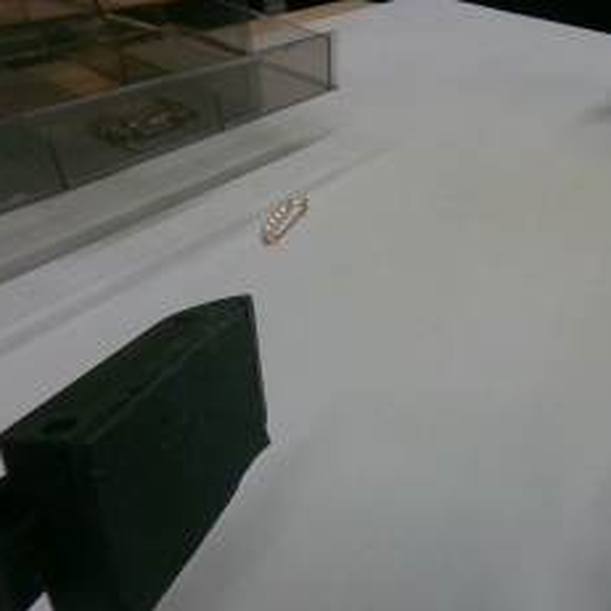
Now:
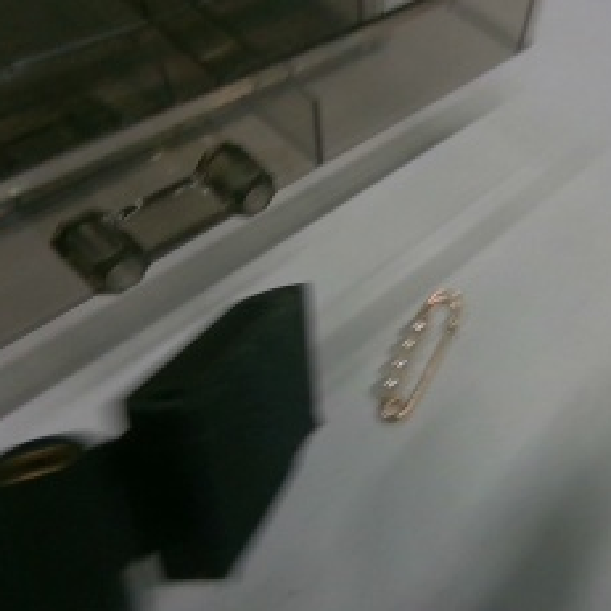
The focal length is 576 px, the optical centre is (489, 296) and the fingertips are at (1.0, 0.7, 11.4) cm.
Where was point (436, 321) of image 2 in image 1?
[292, 209]
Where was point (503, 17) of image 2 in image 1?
[310, 71]
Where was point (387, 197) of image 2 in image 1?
[261, 171]
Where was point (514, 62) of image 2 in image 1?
[328, 95]
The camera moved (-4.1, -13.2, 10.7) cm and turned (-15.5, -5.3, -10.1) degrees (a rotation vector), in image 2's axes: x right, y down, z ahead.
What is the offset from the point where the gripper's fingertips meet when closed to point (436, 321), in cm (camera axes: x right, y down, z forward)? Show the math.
Match in image 1: (292, 209)
Lens distortion: small
Corrected for the turn = (292, 209) rotated by (15.5, 5.3, 10.1) degrees = (369, 12)
Parallax in y = 12 - 321 = -309 px
Pixels from centre = 12 - 296 = -284 px
Depth = (focal length * move down - pixels from centre * move ahead) / parallax = (576 * (-13.2) - (-284) * 10.7) / (-309) = (-7603.2 - (-3038.8)) / (-309) = -4564.4 / (-309) = 14.8 cm
Right of the camera = (x - centre x) * depth / focal length = (436 - 489) * 14.8 / 576 = -1.4 cm
Down from the camera = (y - centre y) * depth / focal length = (321 - 296) * 14.8 / 576 = 0.6 cm
Offset = (right, down, depth) - fingertips = (-1.4, 0.6, 14.8) - (1.0, 0.7, 11.4) = (-2.4, -0.1, 3.4) cm
Would the fingertips close on that exact spot? no
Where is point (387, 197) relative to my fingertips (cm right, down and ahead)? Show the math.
Match in image 1: (261, 171)
Lens distortion: small
Corrected for the turn = (261, 171) rotated by (15.5, 5.3, 10.1) degrees = (341, -38)
Parallax in y = -38 - 197 = -235 px
Pixels from centre = -38 - 296 = -334 px
Depth = (focal length * move down - pixels from centre * move ahead) / parallax = (576 * (-13.2) - (-334) * 10.7) / (-235) = (-7603.2 - (-3573.8)) / (-235) = -4029.4 / (-235) = 17.1 cm
Right of the camera = (x - centre x) * depth / focal length = (387 - 489) * 17.1 / 576 = -3.0 cm
Down from the camera = (y - centre y) * depth / focal length = (197 - 296) * 17.1 / 576 = -2.9 cm
Offset = (right, down, depth) - fingertips = (-3.0, -2.9, 17.1) - (1.0, 0.7, 11.4) = (-4.0, -3.6, 5.7) cm
Would the fingertips close on that exact spot? no
